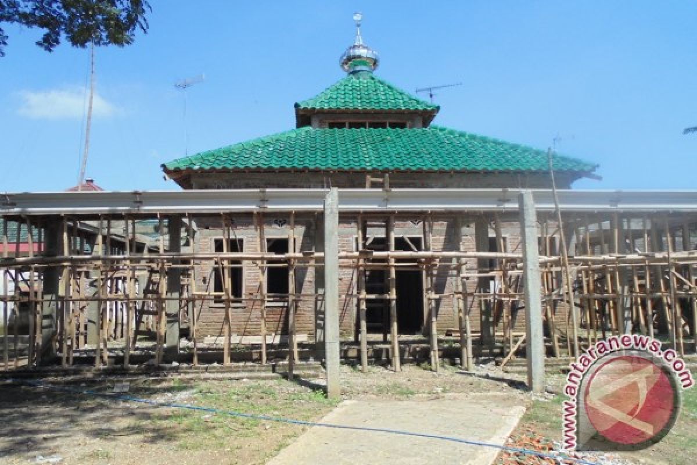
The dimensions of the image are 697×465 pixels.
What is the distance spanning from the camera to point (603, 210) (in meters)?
11.0

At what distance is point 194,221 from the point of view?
13734 millimetres

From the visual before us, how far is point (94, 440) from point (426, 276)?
6.68 m

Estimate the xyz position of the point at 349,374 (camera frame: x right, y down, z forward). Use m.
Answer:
(0.02, 2.61, 10.02)

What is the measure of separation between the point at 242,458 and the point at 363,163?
968 centimetres

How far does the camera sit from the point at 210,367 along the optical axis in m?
9.91

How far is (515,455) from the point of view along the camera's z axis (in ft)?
18.3

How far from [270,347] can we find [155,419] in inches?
216

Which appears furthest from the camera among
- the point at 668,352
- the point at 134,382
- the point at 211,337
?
the point at 211,337

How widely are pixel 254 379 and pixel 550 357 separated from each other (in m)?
5.87

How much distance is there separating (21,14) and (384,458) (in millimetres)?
7546

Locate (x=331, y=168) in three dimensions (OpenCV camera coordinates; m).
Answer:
(-0.42, -1.62, 13.75)

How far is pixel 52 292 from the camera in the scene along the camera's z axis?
34.7ft

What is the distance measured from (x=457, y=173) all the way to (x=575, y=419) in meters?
9.02

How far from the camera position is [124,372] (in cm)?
978

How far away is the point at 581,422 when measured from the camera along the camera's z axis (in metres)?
6.44

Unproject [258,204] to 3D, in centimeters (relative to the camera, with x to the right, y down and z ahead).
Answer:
(-176, -54, 1061)

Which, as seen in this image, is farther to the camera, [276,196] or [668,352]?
[276,196]

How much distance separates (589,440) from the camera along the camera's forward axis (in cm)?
612

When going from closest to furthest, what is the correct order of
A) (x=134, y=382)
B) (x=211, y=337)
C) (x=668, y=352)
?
(x=668, y=352), (x=134, y=382), (x=211, y=337)

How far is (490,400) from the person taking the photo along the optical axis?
8109 millimetres

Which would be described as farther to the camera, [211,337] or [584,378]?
[211,337]

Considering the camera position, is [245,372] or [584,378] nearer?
[584,378]
